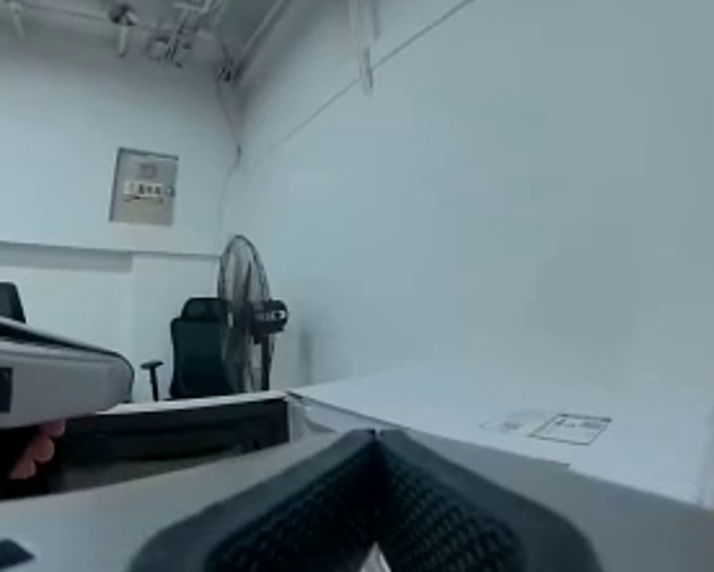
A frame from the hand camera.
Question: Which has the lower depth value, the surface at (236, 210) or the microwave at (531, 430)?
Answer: The microwave at (531, 430).

